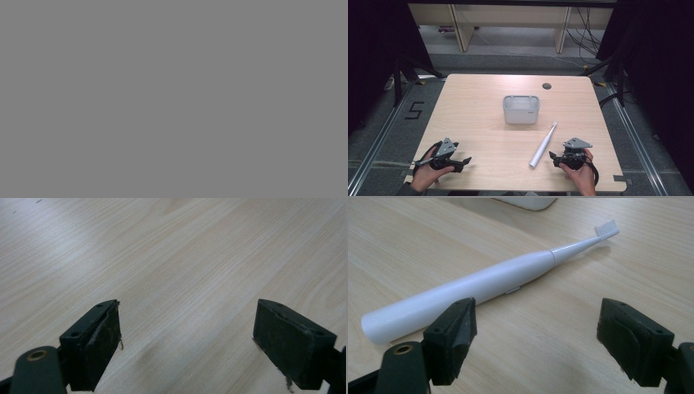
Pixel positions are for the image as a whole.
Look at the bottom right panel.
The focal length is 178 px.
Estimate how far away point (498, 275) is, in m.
0.14
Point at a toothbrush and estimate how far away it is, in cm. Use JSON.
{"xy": [469, 285], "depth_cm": 13.8}
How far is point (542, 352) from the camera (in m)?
0.13
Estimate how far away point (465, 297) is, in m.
0.14
